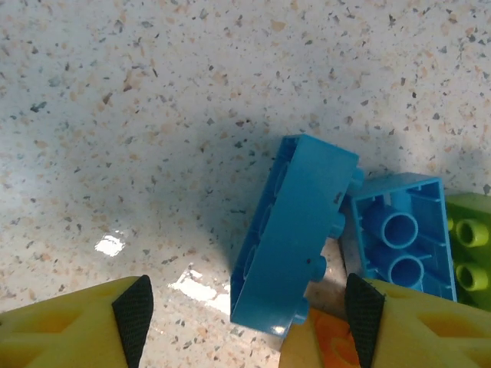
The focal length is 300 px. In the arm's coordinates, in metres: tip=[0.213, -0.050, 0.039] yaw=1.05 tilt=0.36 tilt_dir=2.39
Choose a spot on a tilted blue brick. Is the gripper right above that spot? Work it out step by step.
Tilted blue brick: pixel (288, 231)
Where the gripper would land: (249, 293)
Offset right in the image ≈ 0.011 m
Offset up in the image ≈ 0.020 m
Image right, in the arm's axes = (cos(yaw), sin(yaw)) = (cos(1.05), sin(1.05)) = (0.498, 0.867)
Image up, in the arm's axes = (-sin(yaw), cos(yaw)) = (-0.867, 0.498)
Move = offset right × image right + offset up × image up = 0.011 × (0.498, 0.867) + 0.020 × (-0.867, 0.498) = (-0.012, 0.019) m
New position = tip + move = (0.213, -0.050) + (-0.012, 0.019) = (0.201, -0.031) m
Distance to move = √((-0.012)² + 0.019²) = 0.022 m
Lined up (within 0.02 m)? 0.022 ≥ 0.02, so no
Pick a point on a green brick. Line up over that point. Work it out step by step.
Green brick: pixel (468, 248)
Where the gripper would land: (249, 293)
Offset right in the image ≈ 0.079 m
Offset up in the image ≈ 0.009 m
Image right, in the arm's axes = (cos(yaw), sin(yaw)) = (cos(1.05), sin(1.05)) = (0.498, 0.867)
Image up, in the arm's axes = (-sin(yaw), cos(yaw)) = (-0.867, 0.498)
Move = offset right × image right + offset up × image up = 0.079 × (0.498, 0.867) + 0.009 × (-0.867, 0.498) = (0.032, 0.073) m
New position = tip + move = (0.213, -0.050) + (0.032, 0.073) = (0.245, 0.023) m
Distance to move = √(0.032² + 0.073²) = 0.080 m
Lined up already (within 0.02 m)? 0.080 ≥ 0.02, so no
